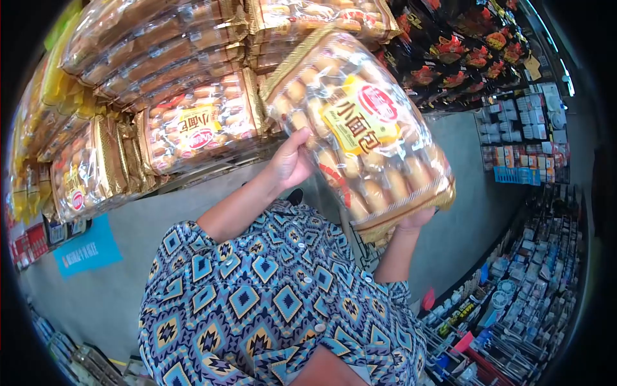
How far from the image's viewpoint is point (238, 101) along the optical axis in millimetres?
419

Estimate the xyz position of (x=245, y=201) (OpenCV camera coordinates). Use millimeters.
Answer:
(-113, 17, 356)

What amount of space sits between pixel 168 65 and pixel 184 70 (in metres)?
0.048

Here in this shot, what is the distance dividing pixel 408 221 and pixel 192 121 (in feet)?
1.814

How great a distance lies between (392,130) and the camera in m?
0.244

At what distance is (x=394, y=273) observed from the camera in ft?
1.419

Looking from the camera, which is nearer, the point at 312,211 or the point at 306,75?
the point at 306,75

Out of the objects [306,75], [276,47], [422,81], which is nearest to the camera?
[306,75]

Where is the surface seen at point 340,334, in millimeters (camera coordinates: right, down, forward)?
(40, 164, 183)

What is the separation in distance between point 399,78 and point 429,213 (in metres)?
0.377

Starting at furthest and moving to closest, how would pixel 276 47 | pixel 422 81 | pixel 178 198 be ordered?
pixel 178 198 → pixel 422 81 → pixel 276 47

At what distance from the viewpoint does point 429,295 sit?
196.3 centimetres

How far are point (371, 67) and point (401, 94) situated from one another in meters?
0.057

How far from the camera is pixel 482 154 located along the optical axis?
6.933ft

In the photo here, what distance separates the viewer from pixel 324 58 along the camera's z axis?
0.846ft

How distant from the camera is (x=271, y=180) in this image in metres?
0.356

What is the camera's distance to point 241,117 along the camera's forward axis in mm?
426

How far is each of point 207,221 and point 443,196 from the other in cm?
41.0

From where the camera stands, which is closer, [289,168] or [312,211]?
[289,168]

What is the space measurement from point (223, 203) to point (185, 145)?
193 millimetres

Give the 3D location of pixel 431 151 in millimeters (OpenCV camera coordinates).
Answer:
(176, -57, 233)

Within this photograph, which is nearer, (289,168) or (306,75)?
(306,75)

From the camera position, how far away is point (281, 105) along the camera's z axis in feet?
1.057
